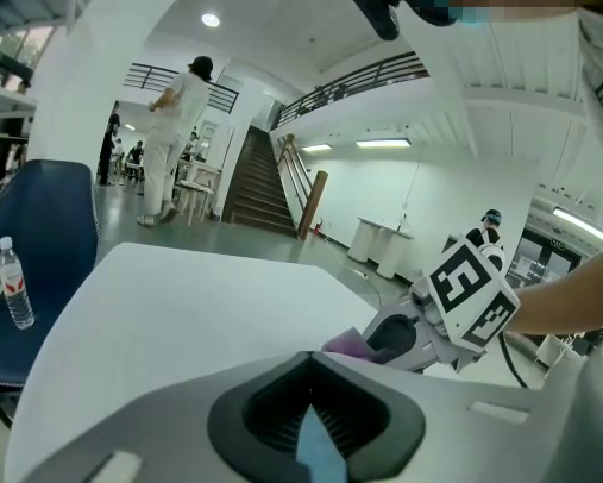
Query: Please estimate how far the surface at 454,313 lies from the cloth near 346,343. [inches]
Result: Best guess: 4.8 in.
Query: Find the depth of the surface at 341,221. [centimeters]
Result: The camera is 390.5 cm from the surface at 341,221.
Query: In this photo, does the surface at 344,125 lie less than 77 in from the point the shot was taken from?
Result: No.
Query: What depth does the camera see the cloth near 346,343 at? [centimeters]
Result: That's 18.9 cm.
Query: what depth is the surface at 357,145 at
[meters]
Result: It's 3.875 m away.
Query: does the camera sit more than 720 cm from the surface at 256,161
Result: No.
